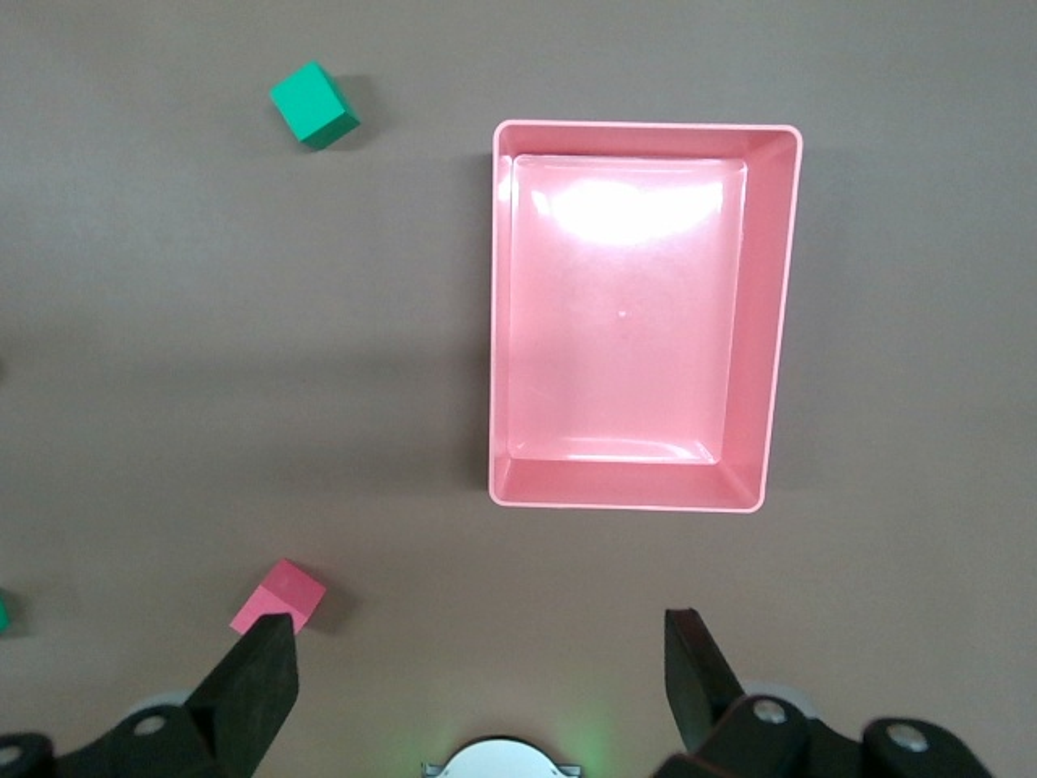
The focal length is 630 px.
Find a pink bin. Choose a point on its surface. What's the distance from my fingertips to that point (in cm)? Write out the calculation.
Where the fingertips would meet: at (481, 620), depth ≈ 16.4 cm
Pink bin: at (642, 235), depth ≈ 59.8 cm
Forward = object depth − fingertip depth = 59.8 − 16.4 = 43.4 cm
Right of the fingertips ≈ 12.5 cm
Down from the fingertips ≈ -20.8 cm
Straight-line distance = √(forward² + right² + down²) = √(43.4² + 12.5² + (-20.8)²) = 49.7 cm
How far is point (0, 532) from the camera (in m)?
0.693
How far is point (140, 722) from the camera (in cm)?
10.3
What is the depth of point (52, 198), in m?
0.611
